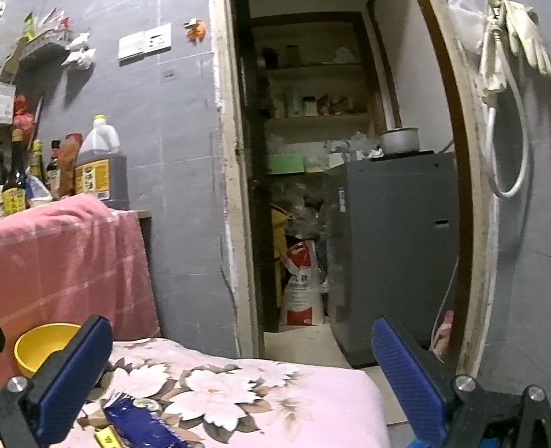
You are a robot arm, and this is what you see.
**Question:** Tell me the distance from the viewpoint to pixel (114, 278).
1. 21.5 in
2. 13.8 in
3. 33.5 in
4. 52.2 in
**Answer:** 1

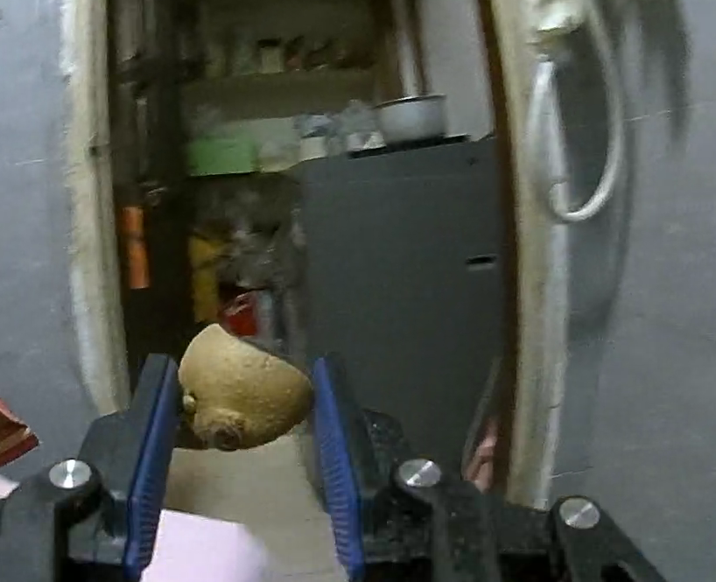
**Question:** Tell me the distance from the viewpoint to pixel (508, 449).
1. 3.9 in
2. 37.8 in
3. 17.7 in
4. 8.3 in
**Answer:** 2

